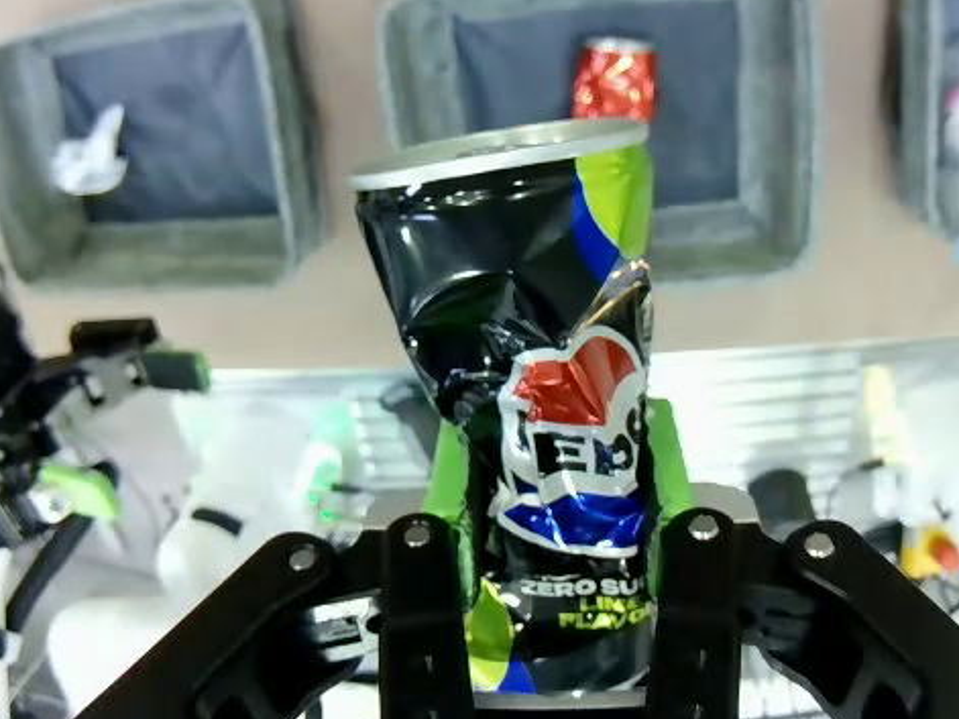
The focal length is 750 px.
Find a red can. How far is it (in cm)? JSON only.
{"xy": [615, 84], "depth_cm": 49.4}
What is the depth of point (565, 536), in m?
0.122
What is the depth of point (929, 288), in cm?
57.8
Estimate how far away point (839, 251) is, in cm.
57.3
